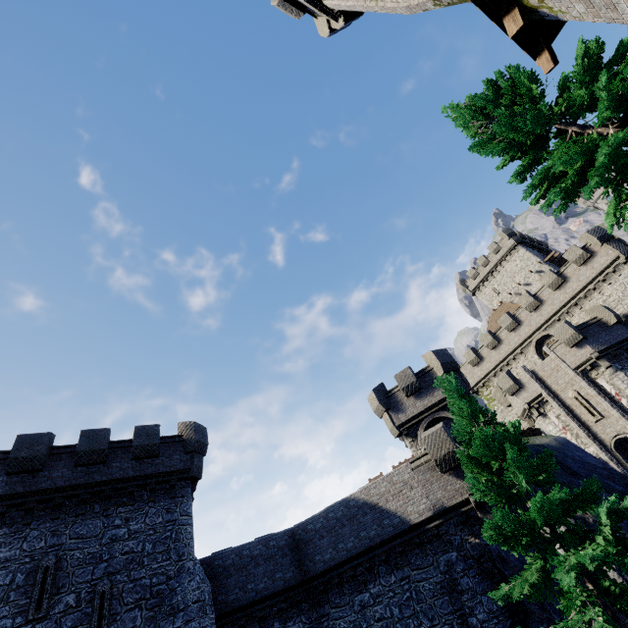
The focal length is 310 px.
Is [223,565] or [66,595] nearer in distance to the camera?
[66,595]

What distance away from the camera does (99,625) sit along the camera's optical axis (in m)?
12.7

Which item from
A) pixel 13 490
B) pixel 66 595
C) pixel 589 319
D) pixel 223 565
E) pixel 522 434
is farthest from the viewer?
pixel 589 319

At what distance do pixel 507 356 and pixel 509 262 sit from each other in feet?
65.8

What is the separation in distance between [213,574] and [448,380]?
16.1 metres

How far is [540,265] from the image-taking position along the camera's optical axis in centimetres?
4459

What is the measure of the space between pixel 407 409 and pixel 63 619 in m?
20.1

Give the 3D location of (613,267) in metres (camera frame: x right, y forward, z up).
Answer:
(26.90, 28.17, 4.18)

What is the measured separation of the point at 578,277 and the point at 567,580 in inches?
1236

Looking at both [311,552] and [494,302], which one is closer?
[311,552]

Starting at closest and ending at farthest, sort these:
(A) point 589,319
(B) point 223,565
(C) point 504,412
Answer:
1. (B) point 223,565
2. (A) point 589,319
3. (C) point 504,412

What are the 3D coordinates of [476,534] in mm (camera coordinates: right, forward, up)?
(7475, 14453, -10140)

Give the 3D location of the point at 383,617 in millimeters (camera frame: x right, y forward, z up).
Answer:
(3296, 14961, -14470)

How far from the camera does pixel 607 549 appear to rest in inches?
320

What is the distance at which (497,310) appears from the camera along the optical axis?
48469mm

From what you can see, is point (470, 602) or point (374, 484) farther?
point (374, 484)

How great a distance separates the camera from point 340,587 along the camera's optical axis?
16.4 meters

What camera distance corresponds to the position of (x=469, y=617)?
13.0 metres

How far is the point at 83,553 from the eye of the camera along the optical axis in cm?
1410

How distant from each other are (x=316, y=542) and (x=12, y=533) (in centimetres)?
1429

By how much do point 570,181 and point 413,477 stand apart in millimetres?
14609

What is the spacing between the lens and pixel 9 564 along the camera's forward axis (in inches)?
512

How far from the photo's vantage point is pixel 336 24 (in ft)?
49.0
